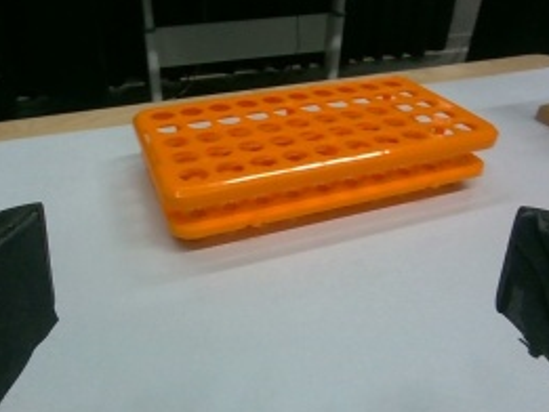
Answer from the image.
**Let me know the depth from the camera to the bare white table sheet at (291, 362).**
22.4 cm

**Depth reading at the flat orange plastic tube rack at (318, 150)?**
30.6 cm

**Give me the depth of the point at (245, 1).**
202.9 cm

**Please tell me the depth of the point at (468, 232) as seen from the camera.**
31.9 cm

